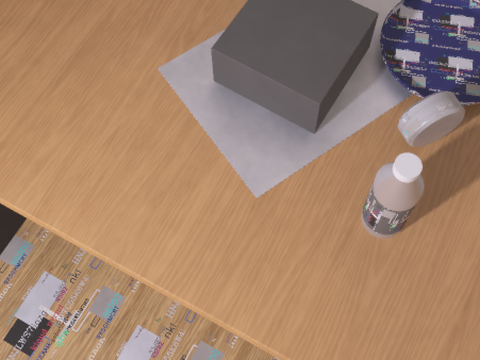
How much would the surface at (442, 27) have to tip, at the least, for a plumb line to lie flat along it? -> ~90 deg
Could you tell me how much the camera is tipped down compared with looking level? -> ~67 deg
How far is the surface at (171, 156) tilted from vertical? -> ~90 deg
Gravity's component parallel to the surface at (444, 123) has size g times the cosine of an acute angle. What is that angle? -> ~0 deg
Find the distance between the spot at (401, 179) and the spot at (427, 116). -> ~15cm
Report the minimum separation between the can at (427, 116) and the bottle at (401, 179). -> ~7cm
